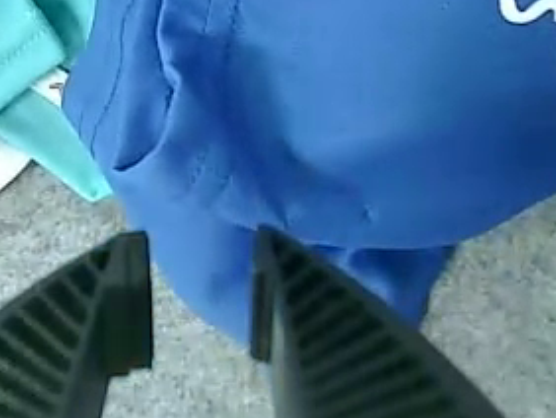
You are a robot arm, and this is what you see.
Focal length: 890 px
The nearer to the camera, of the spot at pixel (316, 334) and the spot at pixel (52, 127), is the spot at pixel (316, 334).
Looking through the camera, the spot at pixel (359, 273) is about 225 millimetres away.
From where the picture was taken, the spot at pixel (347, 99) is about 199 millimetres away.
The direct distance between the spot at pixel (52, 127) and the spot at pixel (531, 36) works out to 150 millimetres.
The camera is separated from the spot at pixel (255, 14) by 205 millimetres.
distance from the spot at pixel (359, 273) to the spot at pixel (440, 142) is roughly 43 millimetres
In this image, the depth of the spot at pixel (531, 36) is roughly 189 millimetres.
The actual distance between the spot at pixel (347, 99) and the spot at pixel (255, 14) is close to 30 millimetres.
